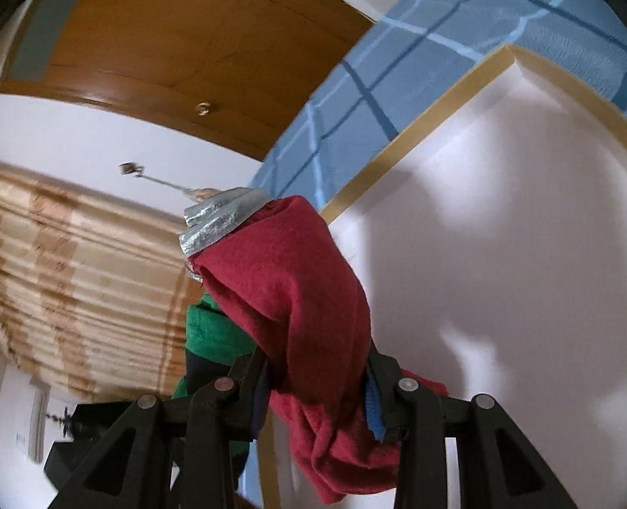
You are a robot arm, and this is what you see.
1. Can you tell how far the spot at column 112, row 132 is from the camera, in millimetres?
841mm
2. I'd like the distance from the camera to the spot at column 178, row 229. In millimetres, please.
1194mm
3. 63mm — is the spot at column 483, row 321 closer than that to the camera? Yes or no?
no
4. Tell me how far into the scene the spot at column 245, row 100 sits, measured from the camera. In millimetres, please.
979mm
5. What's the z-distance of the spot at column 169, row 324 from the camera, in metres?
1.471m
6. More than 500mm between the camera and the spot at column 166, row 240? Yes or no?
yes
